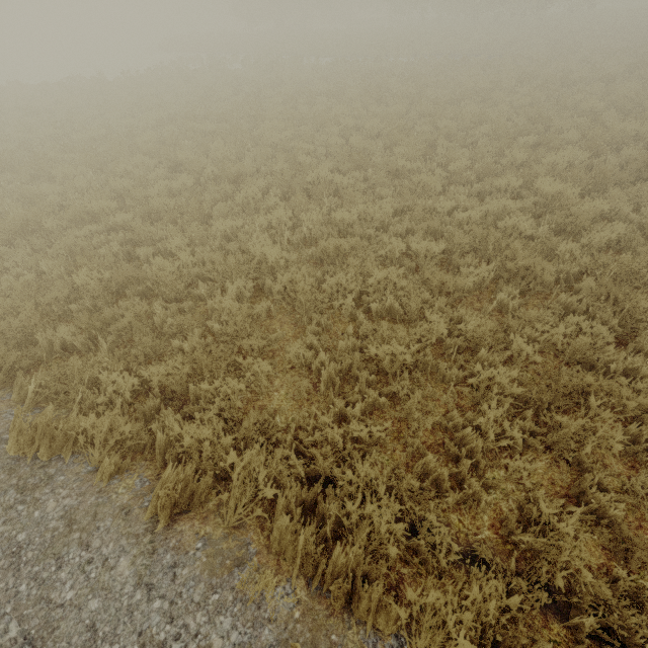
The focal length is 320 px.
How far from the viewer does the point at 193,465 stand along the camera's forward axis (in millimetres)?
3166

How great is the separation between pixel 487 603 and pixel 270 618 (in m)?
1.60

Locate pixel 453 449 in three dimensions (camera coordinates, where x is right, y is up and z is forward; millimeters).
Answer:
(1406, -1362, 3529)

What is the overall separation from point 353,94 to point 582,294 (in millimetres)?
12974

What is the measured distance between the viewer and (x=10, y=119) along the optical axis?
14055 mm

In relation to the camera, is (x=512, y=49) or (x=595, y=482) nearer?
(x=595, y=482)

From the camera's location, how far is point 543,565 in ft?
9.17

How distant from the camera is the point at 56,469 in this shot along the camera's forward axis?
3305 millimetres

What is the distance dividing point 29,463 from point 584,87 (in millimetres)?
20506

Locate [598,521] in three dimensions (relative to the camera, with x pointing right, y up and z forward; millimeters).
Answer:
(2699, -1944, 3182)

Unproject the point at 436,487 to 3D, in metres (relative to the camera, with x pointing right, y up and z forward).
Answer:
(1.20, -1.74, 3.44)

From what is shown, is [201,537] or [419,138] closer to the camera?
[201,537]

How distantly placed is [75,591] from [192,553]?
890mm

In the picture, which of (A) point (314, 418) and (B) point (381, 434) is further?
(A) point (314, 418)

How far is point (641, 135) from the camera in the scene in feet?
30.7

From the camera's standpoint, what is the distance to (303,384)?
4105 millimetres

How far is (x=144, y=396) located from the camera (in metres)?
4.47

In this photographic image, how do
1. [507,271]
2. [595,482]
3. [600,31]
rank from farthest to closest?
1. [600,31]
2. [507,271]
3. [595,482]

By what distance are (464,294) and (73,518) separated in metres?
5.40

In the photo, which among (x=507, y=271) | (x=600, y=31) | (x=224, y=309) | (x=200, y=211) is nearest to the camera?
(x=224, y=309)

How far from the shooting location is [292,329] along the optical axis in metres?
5.20

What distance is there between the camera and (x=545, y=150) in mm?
9242
